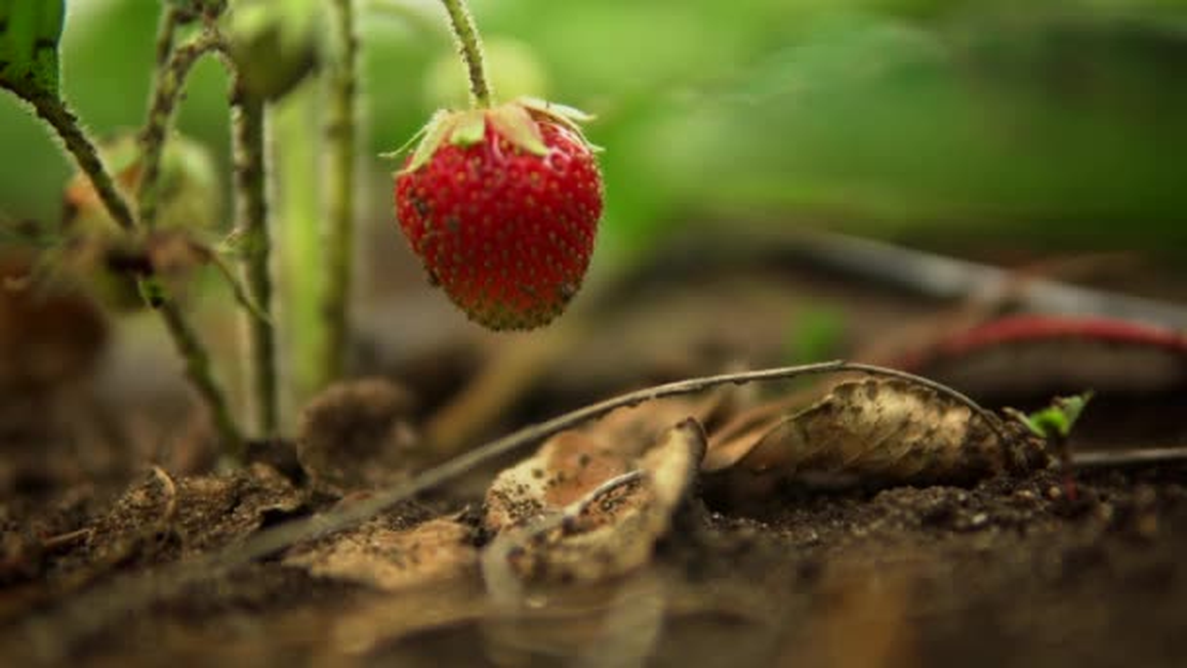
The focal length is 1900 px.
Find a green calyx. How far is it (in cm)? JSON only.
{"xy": [496, 120], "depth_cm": 23.6}
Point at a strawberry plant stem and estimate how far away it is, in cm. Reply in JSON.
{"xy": [147, 282], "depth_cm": 24.2}
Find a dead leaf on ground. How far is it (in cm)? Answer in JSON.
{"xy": [883, 438], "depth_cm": 23.5}
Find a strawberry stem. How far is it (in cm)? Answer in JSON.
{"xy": [254, 252], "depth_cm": 26.3}
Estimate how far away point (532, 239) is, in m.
0.238
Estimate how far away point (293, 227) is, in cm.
34.2
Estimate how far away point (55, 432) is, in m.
0.337
